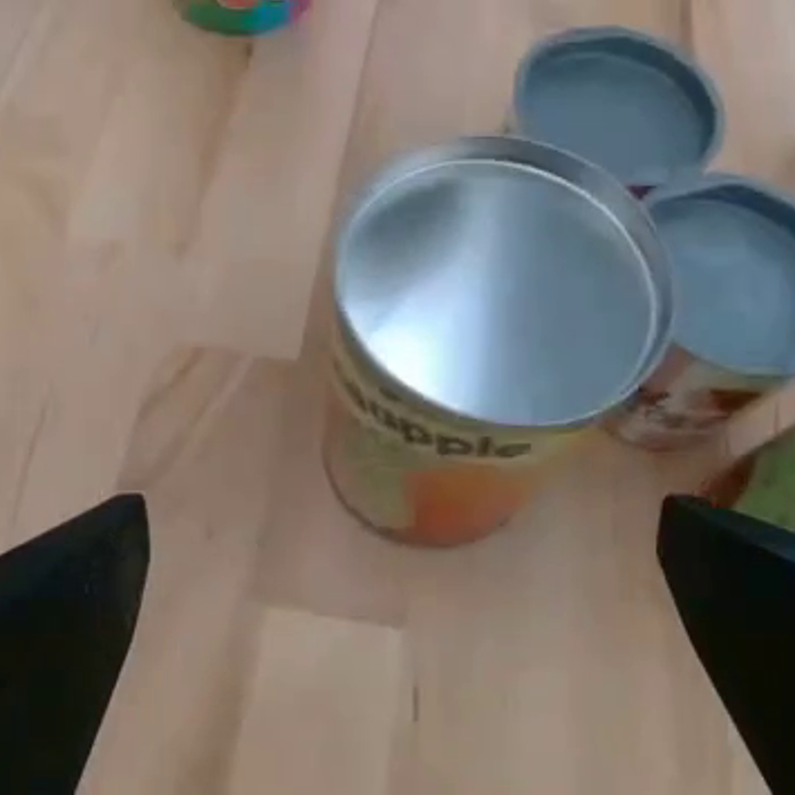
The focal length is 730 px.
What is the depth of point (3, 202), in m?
0.263
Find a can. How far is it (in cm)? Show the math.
Position in the image: (502, 272)
Edge pixels: (337, 332), (661, 353)
Size in pixels = sqrt((661 - 337)^2 + (353 - 332)^2) = 325 px
True size ≈ 6.2 cm
Distance from the camera = focal length * true size / size in pixels = 730 * 6.2 / 325 = 13.9 cm
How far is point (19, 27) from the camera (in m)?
0.300
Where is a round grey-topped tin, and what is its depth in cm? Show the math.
Position in the image: (616, 99)
Edge pixels: (527, 56), (717, 147)
Size in pixels = sqrt((717 - 527)^2 + (147 - 56)^2) = 211 px
True size ≈ 6.4 cm
Distance from the camera = focal length * true size / size in pixels = 730 * 6.4 / 211 = 22.1 cm
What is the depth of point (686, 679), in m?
0.205
